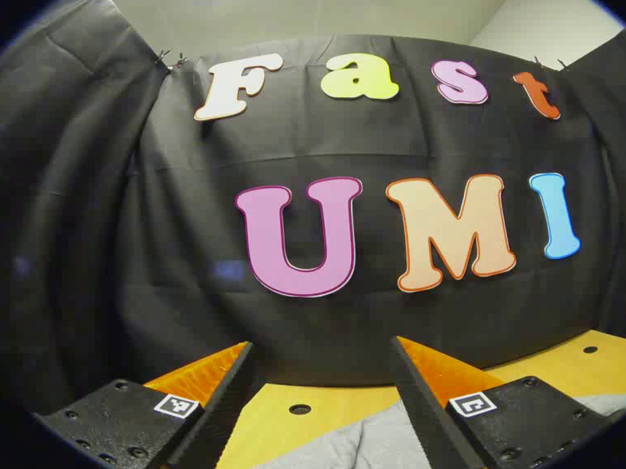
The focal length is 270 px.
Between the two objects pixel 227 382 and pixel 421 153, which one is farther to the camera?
pixel 421 153

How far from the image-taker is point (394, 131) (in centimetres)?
62.4

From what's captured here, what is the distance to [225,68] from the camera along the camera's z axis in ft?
2.395

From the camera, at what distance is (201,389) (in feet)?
0.283

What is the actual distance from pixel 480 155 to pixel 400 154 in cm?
24.1

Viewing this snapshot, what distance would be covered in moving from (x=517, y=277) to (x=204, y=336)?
860mm

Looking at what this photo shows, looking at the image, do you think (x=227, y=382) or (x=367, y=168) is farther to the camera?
(x=367, y=168)

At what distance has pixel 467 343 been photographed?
21.80 inches

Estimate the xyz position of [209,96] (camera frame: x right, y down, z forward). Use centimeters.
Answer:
(-35.0, -51.5, 71.2)

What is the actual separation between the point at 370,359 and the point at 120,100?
1086 millimetres

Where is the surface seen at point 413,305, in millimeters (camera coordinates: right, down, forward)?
(238, 194, 573)

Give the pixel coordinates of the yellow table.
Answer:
(578,366)

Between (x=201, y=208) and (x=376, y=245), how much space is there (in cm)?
46.1

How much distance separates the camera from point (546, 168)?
1.763 feet

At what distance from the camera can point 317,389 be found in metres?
0.602

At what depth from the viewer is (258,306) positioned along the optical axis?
0.613 meters

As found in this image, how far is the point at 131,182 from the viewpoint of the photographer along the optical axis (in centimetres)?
65.3
